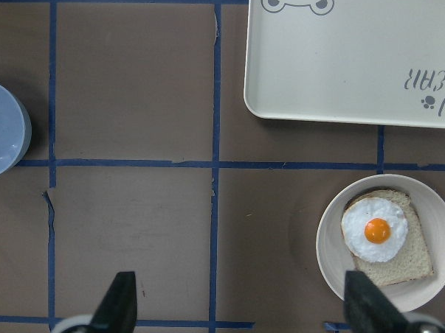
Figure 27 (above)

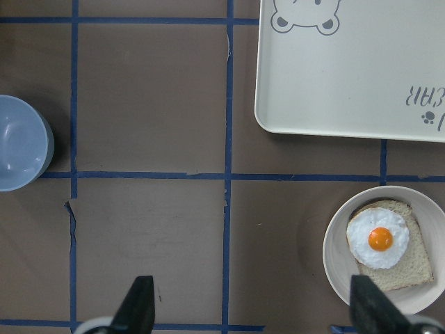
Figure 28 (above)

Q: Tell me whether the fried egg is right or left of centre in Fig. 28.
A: right
